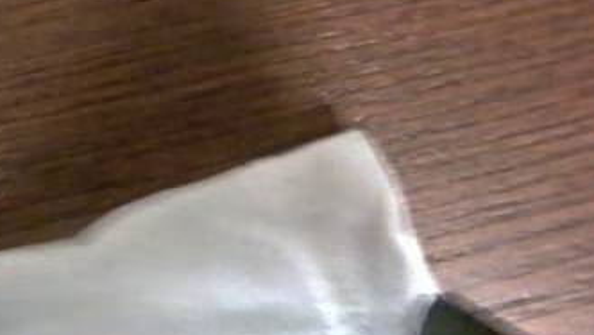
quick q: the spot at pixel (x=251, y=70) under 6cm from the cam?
No.
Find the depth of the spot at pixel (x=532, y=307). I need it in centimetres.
About 12.2cm.
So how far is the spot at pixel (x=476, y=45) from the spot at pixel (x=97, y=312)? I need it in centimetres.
About 8.3cm.
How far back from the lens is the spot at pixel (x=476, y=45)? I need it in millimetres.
About 112mm.
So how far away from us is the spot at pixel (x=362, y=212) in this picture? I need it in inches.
About 4.3in.
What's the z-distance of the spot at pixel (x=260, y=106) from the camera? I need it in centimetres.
About 10.3cm.
